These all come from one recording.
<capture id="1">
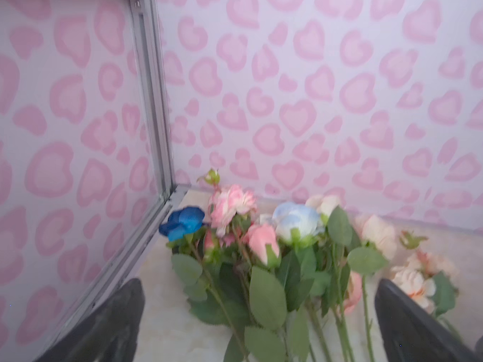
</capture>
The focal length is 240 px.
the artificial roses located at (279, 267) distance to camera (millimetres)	346
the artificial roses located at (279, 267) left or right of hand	right
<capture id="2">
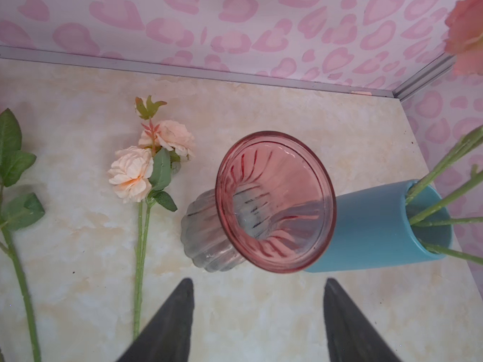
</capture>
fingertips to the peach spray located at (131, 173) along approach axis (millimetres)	198
